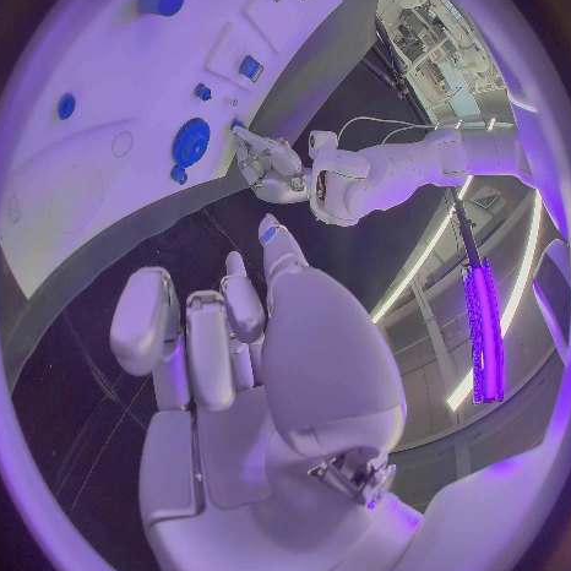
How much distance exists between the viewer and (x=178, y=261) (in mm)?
714

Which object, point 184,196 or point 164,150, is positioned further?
point 184,196

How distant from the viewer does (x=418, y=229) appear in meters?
1.054

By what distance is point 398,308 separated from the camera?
2.704 metres

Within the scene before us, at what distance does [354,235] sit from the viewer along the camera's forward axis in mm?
1073

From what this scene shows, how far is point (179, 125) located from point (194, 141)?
27 millimetres

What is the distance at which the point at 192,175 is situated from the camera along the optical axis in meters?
0.244

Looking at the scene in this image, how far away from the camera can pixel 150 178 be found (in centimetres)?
15.7

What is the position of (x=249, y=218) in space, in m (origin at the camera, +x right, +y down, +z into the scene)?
(-0.226, -0.336, 0.991)

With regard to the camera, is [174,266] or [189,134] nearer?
[189,134]

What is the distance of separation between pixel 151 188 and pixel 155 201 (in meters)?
0.029

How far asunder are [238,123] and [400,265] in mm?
1349

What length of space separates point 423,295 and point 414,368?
98.2 cm

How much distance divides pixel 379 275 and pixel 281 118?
113.0 cm

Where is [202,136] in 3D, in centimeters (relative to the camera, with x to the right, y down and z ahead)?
(-11.1, -16.2, 17.3)

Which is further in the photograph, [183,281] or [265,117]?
[183,281]

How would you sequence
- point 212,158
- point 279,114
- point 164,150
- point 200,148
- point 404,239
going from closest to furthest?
point 164,150 < point 200,148 < point 212,158 < point 279,114 < point 404,239

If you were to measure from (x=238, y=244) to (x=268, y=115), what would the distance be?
29.92 inches

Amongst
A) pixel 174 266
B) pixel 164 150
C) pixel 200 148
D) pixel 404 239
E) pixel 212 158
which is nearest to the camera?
pixel 164 150

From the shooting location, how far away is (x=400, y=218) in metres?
1.028

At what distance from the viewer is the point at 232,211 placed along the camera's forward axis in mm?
942

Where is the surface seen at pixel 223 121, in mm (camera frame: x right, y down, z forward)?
(-100, -214, 208)

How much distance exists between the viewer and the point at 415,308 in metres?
2.475
